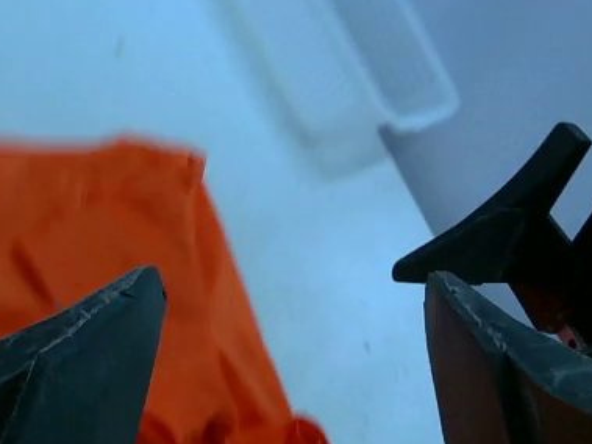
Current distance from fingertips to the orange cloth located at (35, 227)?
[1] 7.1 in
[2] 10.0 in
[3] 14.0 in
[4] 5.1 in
[2] 10.0 in
